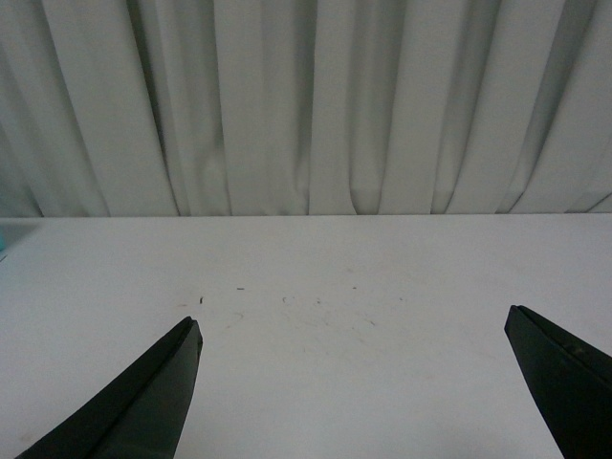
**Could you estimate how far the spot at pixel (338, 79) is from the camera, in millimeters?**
approx. 537 mm

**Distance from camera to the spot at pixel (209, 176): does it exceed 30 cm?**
yep

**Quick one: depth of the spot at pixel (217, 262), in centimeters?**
approx. 60.0 cm

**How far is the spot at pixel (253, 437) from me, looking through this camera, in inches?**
approx. 13.4 in

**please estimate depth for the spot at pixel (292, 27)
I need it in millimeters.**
approx. 510 mm

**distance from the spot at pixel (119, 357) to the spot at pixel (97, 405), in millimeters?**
approx. 407 mm

